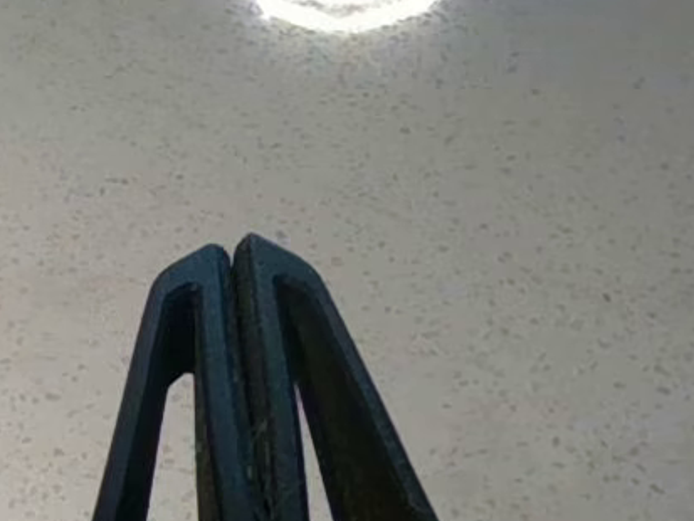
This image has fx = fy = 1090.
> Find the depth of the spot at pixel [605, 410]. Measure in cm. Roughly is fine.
37
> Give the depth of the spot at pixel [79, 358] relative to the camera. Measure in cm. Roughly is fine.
37
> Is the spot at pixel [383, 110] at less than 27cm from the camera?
No
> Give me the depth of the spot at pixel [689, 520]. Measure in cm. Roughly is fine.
34
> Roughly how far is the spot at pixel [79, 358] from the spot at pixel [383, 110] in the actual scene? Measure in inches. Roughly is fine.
7
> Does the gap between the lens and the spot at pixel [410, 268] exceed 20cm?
Yes
